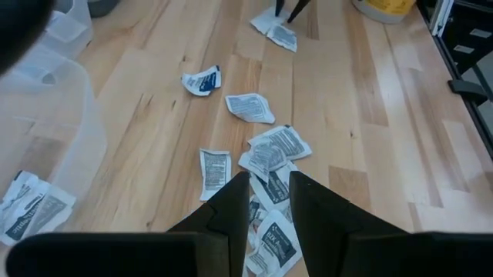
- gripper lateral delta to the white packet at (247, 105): left: 1.1 centimetres
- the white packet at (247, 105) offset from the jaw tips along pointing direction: 19.1 centimetres
